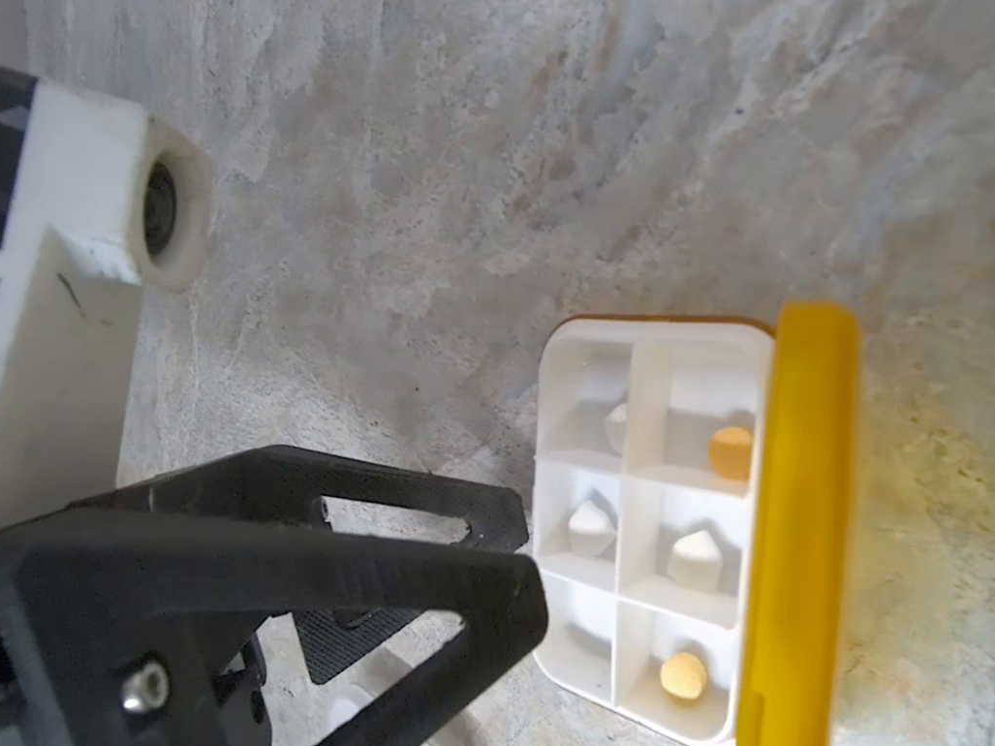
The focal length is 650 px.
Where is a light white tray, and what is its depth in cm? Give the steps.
Position in the image: (690, 371)
Endpoints: (622, 712), (659, 321)
Span in pixels = √((659 − 622)² + (712 − 321)²) = 393 px
Real span ≈ 9.8 cm
Distance from the camera = focal length × real span / span in pixels = 650 × 9.8 / 393 = 16.2 cm
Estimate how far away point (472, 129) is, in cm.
20.6
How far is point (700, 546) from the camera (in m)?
0.17
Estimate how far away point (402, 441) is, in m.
0.24
